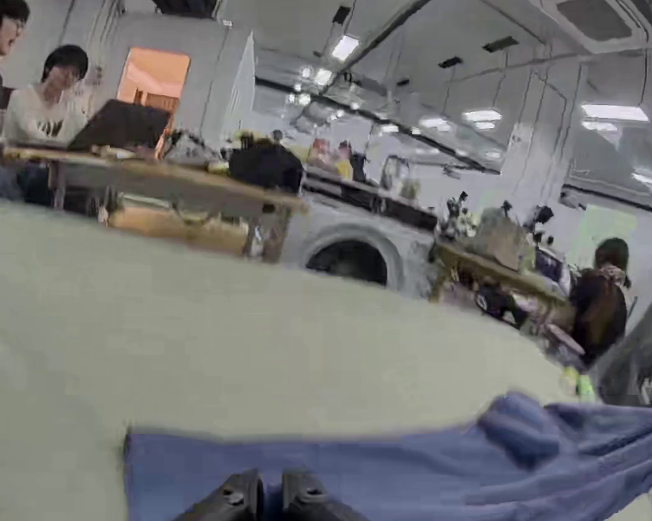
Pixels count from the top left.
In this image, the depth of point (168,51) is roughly 195 in.
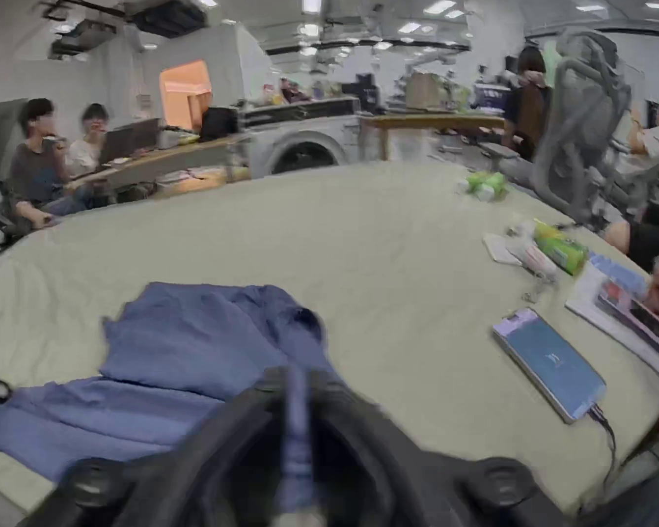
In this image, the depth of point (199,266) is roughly 18 in.
